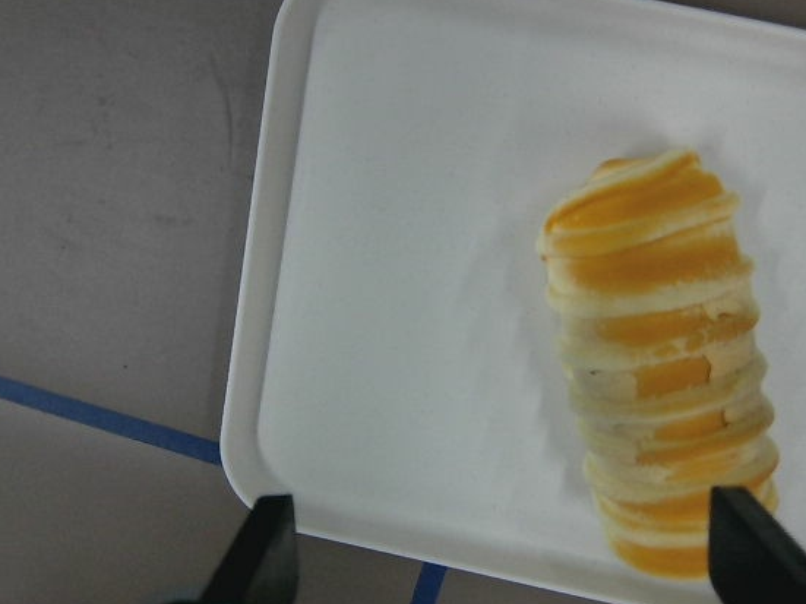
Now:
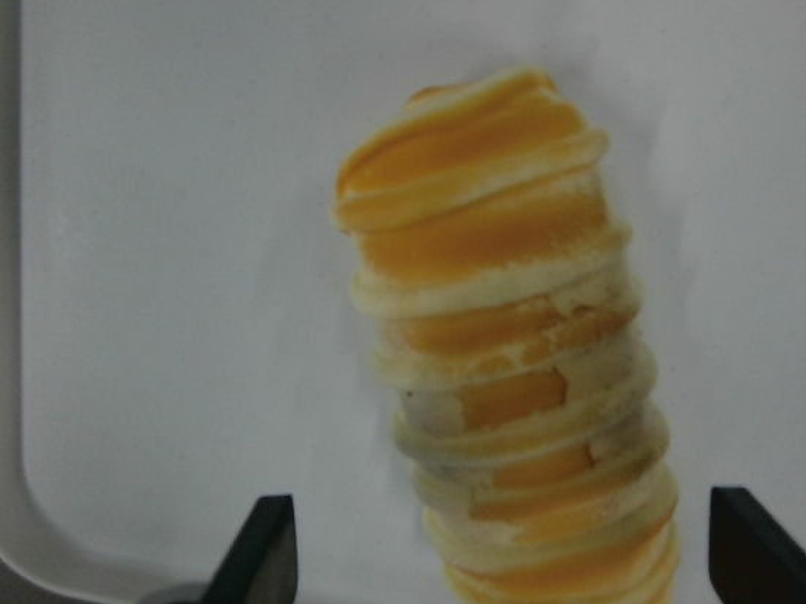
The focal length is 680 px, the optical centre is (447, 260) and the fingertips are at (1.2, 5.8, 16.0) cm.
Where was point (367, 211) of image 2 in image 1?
[581, 243]
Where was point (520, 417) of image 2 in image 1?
[678, 390]
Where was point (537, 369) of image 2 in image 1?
[693, 355]
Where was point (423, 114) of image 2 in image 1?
[621, 180]
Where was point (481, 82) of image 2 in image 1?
[659, 159]
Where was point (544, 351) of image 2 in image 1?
[699, 343]
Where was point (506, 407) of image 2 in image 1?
[668, 382]
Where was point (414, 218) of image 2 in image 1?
[615, 249]
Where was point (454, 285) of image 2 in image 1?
[640, 295]
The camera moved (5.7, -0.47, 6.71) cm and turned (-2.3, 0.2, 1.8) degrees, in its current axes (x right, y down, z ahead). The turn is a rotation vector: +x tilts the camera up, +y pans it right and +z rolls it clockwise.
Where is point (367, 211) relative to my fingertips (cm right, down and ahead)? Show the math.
Match in image 1: (581, 243)
Lens distortion: small
Without the rotation = (581, 243) rotated by (2.3, -0.2, -1.8) degrees = (578, 211)
Shift in x = 578 - 367 = 211 px
Pixels from centre = 578 - 447 = 131 px
Depth = (focal length * move right - pixels from centre * move ahead) / shift = (680 * 5.7 - 131 * 6.71) / 211 = (3876 - 879.01) / 211 = 2996.99 / 211 = 14.2 cm
Right of the camera = (x - centre x) * depth / focal length = (367 - 447) * 14.2 / 680 = -1.7 cm
Down from the camera = (y - centre y) * depth / focal length = (211 - 260) * 14.2 / 680 = -1.0 cm
From the fingertips = (right, down, depth) - fingertips = (-1.7, -1.0, 14.2) - (1.2, 5.8, 16.0) = (-2.9, -6.8, -1.8) cm
Would the fingertips close on that exact spot? no
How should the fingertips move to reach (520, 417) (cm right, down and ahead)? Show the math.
Match in image 1: (678, 390)
Lens distortion: small
Without the rotation = (678, 390) rotated by (2.3, -0.2, -1.8) degrees = (677, 355)
Shift in x = 677 - 520 = 157 px
Pixels from centre = 677 - 447 = 230 px
Depth = (focal length * move right - pixels from centre * move ahead) / shift = (680 * 5.7 - 230 * 6.71) / 157 = (3876 - 1543.3) / 157 = 2332.7 / 157 = 14.9 cm
Right of the camera = (x - centre x) * depth / focal length = (520 - 447) * 14.9 / 680 = 1.6 cm
Down from the camera = (y - centre y) * depth / focal length = (417 - 260) * 14.9 / 680 = 3.4 cm
From the fingertips = (right, down, depth) - fingertips = (1.6, 3.4, 14.9) - (1.2, 5.8, 16.0) = (0.4, -2.4, -1.1) cm
Would the fingertips close on that exact spot? no
